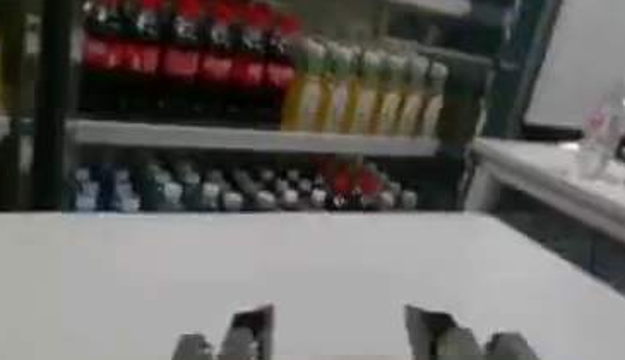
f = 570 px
Would you say pixel 380,84 sits under 2 meters away from the camera? Yes or no?
yes
Has pixel 511,126 got more than 5 meters of space between it and the camera? Yes or no?
no
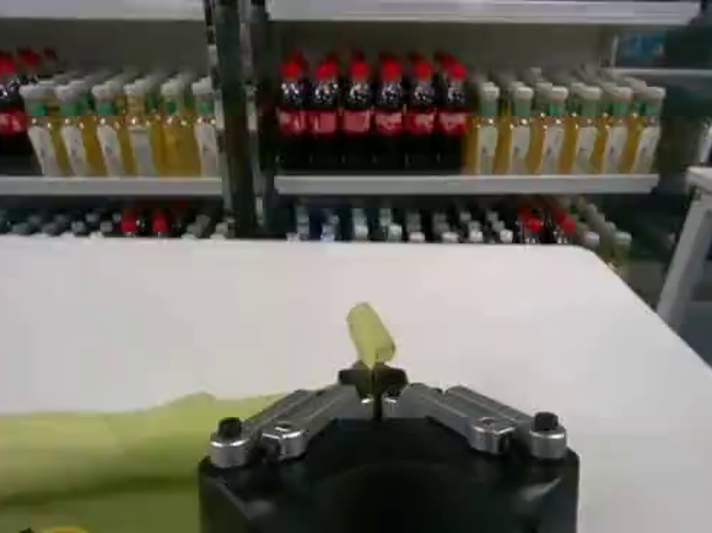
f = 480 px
Would you say pixel 495,83 sits under 2 meters away from the camera? Yes or no?
yes
Has pixel 164,281 got more than 0.8 meters of space between it and the camera? Yes or no?
no
